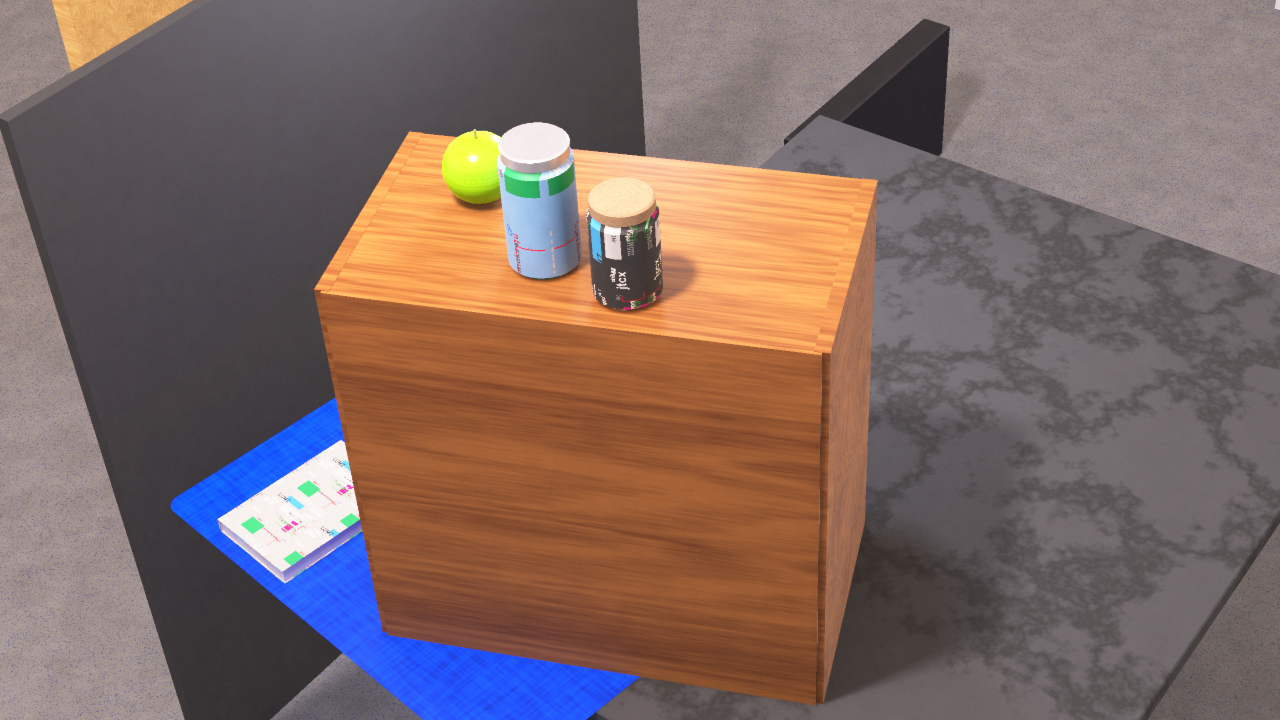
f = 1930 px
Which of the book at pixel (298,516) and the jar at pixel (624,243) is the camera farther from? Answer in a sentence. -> My answer is the book.
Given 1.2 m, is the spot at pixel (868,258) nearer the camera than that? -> no
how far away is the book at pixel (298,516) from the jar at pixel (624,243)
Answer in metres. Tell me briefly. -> Roughly 0.74 m in a straight line.
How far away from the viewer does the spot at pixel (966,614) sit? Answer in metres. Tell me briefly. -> Roughly 2.19 m.
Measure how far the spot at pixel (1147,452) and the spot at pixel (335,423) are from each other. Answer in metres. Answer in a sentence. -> I'd say 1.02 m.
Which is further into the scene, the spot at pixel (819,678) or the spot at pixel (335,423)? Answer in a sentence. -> The spot at pixel (335,423) is more distant.
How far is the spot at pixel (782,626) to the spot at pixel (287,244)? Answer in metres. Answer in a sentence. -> That's roughly 0.97 m.
